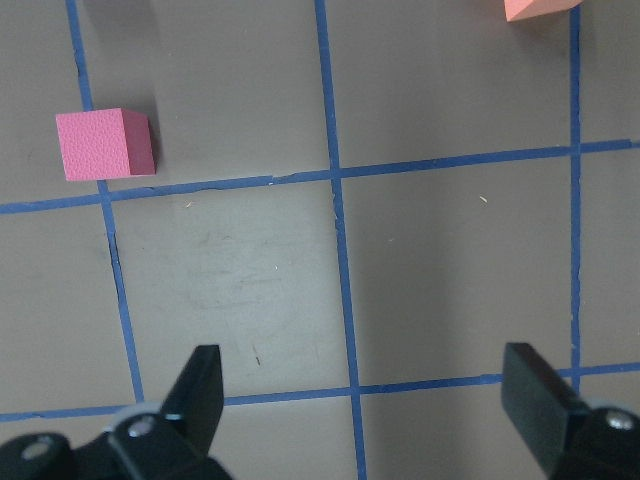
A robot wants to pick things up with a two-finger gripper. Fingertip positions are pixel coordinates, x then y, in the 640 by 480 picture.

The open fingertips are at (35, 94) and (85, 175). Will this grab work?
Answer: No

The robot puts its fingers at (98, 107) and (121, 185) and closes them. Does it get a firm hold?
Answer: Yes

